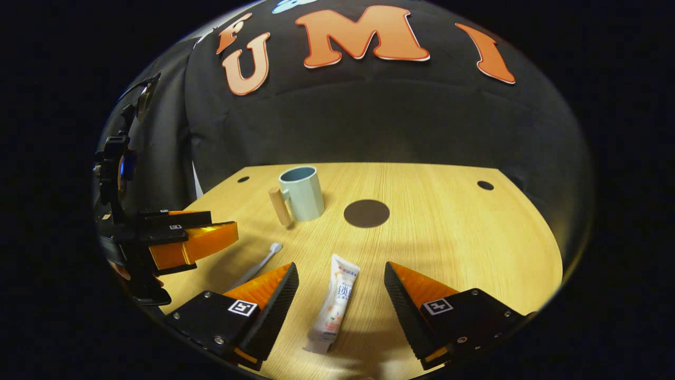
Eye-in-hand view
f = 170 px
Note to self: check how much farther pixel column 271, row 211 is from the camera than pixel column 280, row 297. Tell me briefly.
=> Roughly 322 mm farther from the camera.
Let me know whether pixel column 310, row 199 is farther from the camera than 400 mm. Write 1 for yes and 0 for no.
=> 0
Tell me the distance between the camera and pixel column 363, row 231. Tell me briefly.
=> Roughly 316 mm.
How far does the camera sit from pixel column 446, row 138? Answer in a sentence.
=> It's roughly 462 mm from the lens.
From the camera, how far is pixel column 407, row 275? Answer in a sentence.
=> The camera is 114 mm from pixel column 407, row 275.
